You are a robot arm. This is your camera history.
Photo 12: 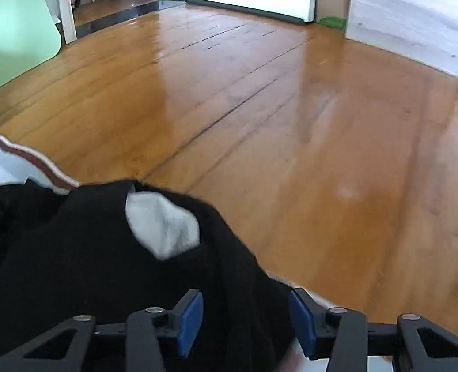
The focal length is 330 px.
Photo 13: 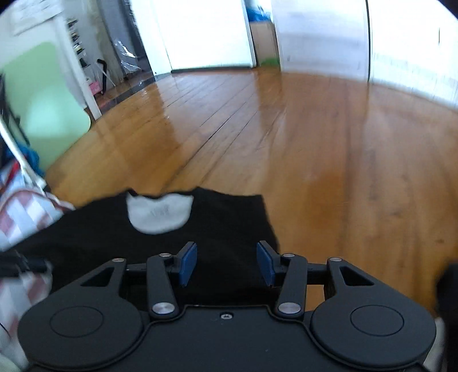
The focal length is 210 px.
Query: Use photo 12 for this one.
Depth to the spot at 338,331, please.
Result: About 7.5 cm from the camera.
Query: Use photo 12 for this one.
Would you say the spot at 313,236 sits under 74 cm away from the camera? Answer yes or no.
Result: Yes.
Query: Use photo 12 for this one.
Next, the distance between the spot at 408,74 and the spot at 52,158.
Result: Close to 91.3 cm.
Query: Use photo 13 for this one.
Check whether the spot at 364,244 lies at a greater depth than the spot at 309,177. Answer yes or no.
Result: No.
